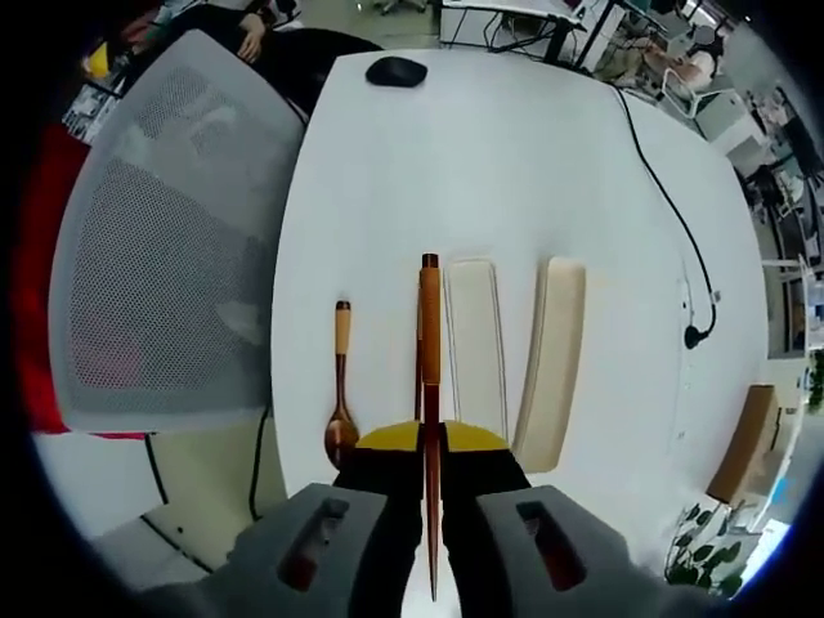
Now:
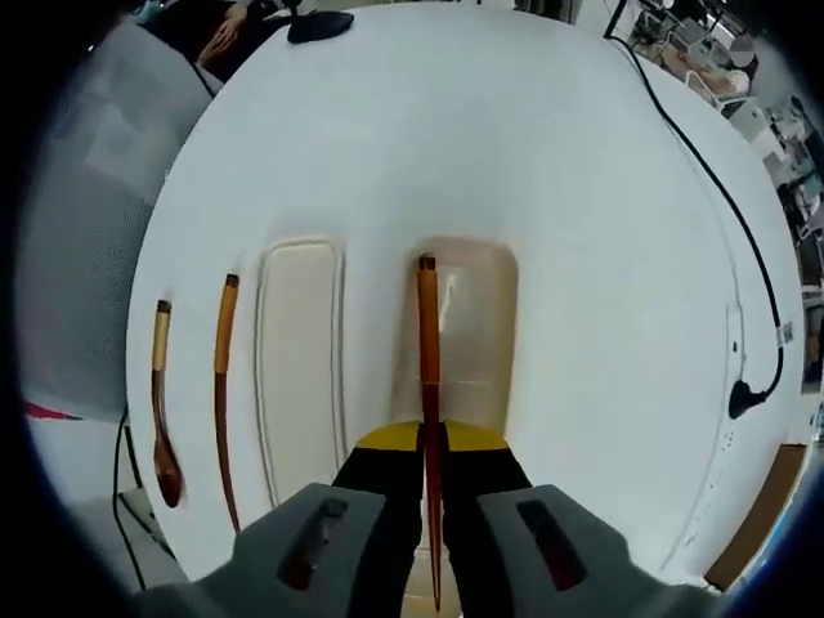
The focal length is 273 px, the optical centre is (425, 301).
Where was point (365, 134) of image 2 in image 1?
[484, 193]
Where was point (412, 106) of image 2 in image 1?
[504, 174]
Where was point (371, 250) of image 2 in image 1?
[506, 264]
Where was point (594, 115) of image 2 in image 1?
[598, 172]
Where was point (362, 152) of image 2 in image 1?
[486, 206]
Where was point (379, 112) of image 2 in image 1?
[486, 177]
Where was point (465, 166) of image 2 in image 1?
[540, 218]
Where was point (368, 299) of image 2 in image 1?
[509, 288]
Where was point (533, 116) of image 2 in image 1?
[567, 181]
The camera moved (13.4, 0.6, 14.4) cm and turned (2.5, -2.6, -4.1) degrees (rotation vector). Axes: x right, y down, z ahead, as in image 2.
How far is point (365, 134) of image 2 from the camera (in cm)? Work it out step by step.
Match in image 1: (484, 193)
Lens distortion: too large to triangulate
Depth ≈ 16.0 cm
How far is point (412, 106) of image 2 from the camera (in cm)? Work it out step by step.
Match in image 1: (504, 174)
Lens distortion: too large to triangulate
Depth ≈ 16.5 cm
